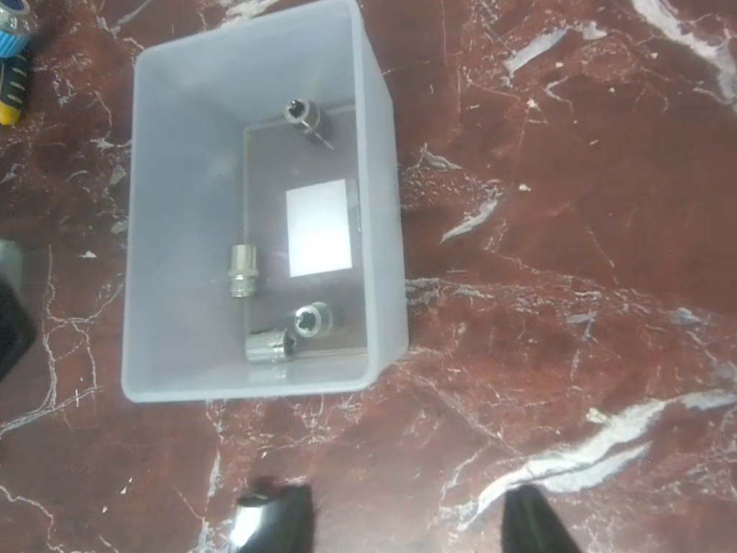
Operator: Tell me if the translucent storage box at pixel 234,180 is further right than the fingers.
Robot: nope
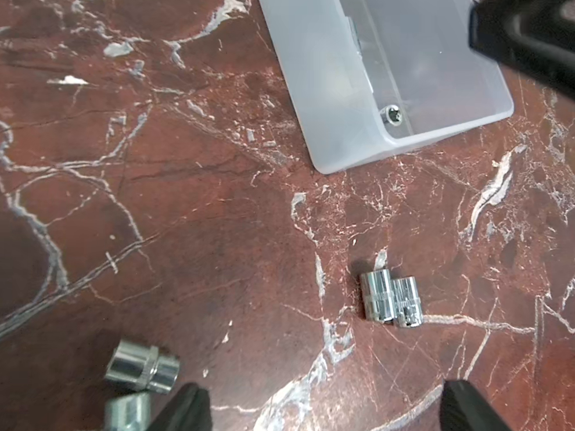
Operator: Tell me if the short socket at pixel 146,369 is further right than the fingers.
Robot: nope
